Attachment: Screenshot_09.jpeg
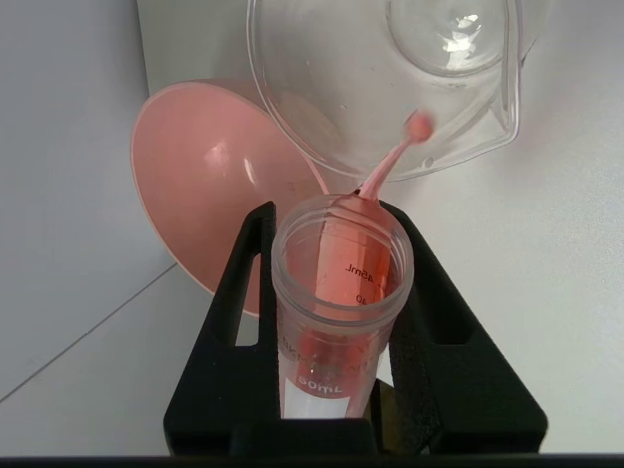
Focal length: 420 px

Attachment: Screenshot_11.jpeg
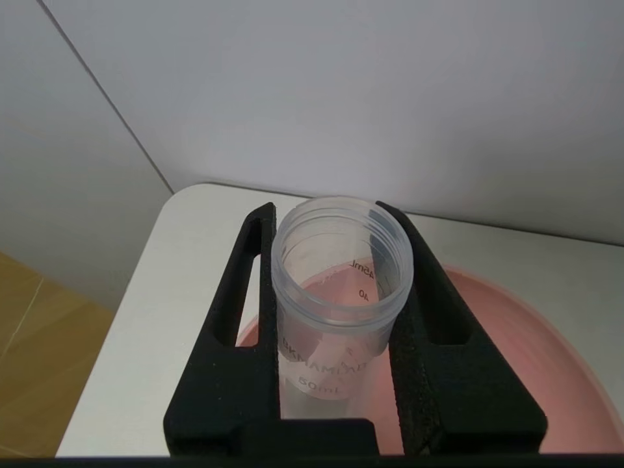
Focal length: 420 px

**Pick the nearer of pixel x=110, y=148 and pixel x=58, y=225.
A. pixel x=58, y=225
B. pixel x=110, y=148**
B. pixel x=110, y=148

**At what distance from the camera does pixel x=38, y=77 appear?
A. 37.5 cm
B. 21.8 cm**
B. 21.8 cm

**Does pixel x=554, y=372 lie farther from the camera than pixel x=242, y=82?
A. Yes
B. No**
B. No

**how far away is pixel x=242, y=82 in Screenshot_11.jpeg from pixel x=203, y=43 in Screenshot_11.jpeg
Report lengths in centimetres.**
2.5 cm

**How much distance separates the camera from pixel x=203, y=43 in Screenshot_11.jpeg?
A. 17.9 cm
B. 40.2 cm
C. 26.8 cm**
A. 17.9 cm

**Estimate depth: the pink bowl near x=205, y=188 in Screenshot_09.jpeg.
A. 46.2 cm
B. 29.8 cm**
B. 29.8 cm

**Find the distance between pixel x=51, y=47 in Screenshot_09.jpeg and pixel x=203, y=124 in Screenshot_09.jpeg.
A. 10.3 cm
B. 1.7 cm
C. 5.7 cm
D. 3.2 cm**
A. 10.3 cm

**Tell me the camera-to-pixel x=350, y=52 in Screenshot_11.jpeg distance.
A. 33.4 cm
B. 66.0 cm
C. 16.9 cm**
C. 16.9 cm

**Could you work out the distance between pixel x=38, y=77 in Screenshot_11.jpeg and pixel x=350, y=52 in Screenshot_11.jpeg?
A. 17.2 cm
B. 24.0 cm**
A. 17.2 cm

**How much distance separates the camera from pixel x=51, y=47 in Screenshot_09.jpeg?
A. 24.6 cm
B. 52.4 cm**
A. 24.6 cm

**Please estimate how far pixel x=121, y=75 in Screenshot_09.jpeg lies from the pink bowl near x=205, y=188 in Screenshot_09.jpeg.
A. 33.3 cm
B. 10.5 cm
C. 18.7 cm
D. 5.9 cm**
B. 10.5 cm

